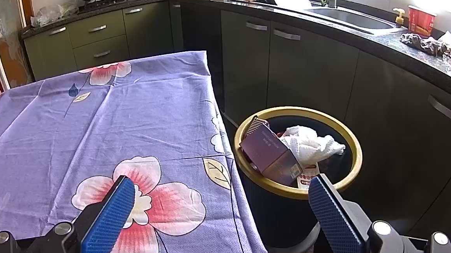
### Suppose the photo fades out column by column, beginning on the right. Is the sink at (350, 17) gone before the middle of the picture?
yes

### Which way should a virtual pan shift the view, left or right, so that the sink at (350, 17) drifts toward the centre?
right

